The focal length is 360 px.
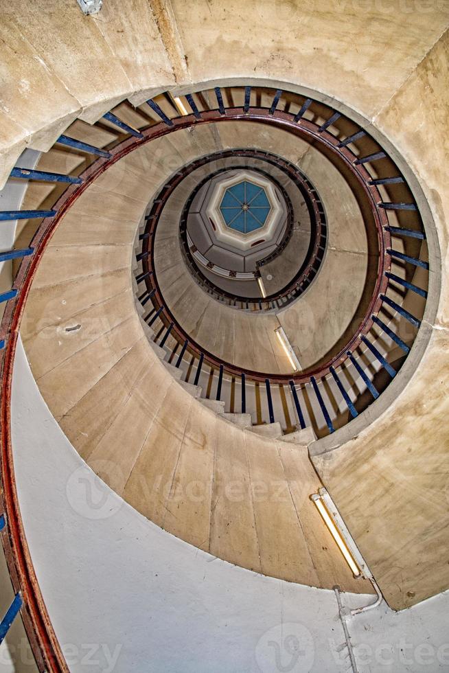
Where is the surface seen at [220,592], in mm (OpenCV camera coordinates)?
(-43, 2484, 3518)

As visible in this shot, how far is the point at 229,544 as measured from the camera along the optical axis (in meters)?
3.72

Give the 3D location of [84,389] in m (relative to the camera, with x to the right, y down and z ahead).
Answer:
(-1.56, 0.59, 4.03)

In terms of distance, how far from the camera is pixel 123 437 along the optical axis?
4.01 meters

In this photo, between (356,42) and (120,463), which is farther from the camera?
(120,463)

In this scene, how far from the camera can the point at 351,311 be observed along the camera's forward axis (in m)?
6.44

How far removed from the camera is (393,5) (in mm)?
2014

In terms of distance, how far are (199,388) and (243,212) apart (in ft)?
31.4

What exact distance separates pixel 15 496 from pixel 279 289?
23.6 ft

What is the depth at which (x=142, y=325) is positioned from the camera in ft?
16.0

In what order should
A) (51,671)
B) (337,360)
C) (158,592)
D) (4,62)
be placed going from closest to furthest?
(4,62)
(51,671)
(158,592)
(337,360)

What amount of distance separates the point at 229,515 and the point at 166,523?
0.68 metres

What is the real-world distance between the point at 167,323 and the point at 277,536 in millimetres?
3795

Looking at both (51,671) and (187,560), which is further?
(187,560)

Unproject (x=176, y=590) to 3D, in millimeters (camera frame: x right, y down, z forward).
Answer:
(-453, 2414, 3447)

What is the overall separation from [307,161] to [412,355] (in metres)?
4.26

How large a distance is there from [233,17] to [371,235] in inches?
178

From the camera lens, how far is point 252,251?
12062 mm

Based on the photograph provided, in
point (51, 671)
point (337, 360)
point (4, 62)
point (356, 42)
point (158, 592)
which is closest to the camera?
point (4, 62)

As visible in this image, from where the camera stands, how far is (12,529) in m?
2.69

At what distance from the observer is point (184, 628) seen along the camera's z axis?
3.33m

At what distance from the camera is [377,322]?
4246mm

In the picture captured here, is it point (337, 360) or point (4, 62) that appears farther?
point (337, 360)
